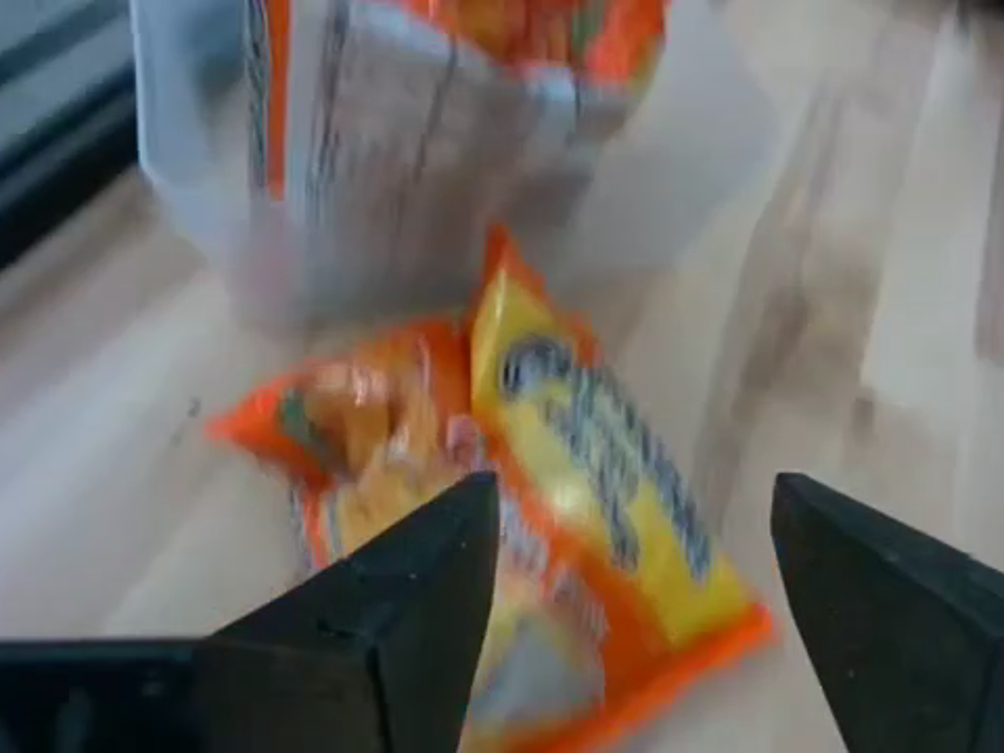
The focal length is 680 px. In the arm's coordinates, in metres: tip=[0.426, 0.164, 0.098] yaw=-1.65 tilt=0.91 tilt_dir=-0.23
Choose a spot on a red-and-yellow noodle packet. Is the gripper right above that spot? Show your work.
Red-and-yellow noodle packet: pixel (620, 565)
Where the gripper would land: (570, 596)
Offset right in the picture ≈ 0.013 m
Offset up in the picture ≈ 0.008 m
Picture right, in the arm's axes = (cos(yaw), sin(yaw)) = (cos(-1.65), sin(-1.65)) = (-0.079, -0.997)
Picture up, in the arm's axes = (-sin(yaw), cos(yaw)) = (0.997, -0.079)
Move = offset right × picture right + offset up × picture up = 0.013 × (-0.079, -0.997) + 0.008 × (0.997, -0.079) = (0.007, -0.014) m
Target = tip + move = (0.426, 0.164) + (0.007, -0.014) = (0.433, 0.150) m
Distance to move = √(0.007² + (-0.014)²) = 0.016 m
Lined up (within 0.02 m)? 0.016 < 0.02, so yes
